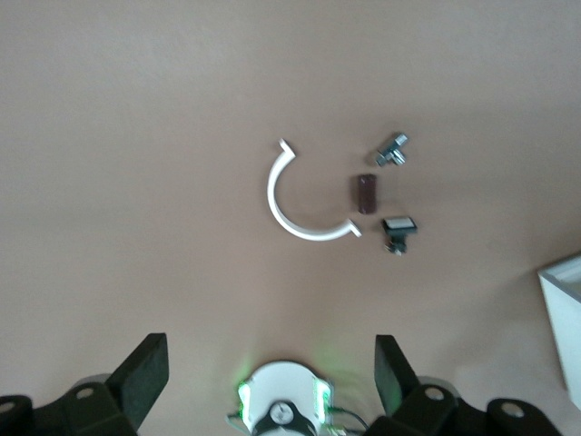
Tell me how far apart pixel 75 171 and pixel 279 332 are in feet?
1.506

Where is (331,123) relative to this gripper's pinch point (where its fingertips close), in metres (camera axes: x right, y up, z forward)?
(0.070, 0.214, 0.378)

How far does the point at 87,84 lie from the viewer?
1.691ft

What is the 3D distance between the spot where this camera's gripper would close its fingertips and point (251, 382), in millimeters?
600

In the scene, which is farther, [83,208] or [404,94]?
[83,208]

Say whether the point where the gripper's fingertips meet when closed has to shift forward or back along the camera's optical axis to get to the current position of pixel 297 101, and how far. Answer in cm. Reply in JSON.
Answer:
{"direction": "forward", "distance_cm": 36.5}

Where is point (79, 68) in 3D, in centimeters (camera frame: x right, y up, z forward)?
(-31.1, 22.3, 50.7)

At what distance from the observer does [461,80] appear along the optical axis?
0.520 metres

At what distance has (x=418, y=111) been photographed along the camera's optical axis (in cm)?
53.7

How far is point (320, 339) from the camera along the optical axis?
0.698 meters

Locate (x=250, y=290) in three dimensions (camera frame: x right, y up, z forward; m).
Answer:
(-0.080, -0.127, 0.653)

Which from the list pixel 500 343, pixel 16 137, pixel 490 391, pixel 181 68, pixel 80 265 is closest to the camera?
pixel 181 68

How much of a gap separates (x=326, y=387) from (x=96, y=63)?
2.298ft

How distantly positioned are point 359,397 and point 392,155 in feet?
1.737

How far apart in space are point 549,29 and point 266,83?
16.15 inches

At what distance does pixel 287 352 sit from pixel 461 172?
470 millimetres

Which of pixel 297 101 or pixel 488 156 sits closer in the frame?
pixel 297 101

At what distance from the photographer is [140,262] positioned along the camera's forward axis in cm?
62.9

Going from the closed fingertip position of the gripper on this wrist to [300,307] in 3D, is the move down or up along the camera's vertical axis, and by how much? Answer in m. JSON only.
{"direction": "down", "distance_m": 0.100}

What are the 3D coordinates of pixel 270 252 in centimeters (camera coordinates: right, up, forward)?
(-4.1, -5.5, 62.5)

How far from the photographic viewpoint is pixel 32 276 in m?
0.635

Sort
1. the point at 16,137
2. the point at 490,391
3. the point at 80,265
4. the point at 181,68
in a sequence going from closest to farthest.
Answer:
the point at 181,68, the point at 16,137, the point at 80,265, the point at 490,391

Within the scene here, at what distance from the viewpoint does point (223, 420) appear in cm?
78.0

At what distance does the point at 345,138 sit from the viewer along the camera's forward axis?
0.551 m

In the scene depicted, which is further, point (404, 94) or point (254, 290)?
point (254, 290)

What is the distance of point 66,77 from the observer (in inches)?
20.13

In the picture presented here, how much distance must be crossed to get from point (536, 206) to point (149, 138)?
0.653 meters
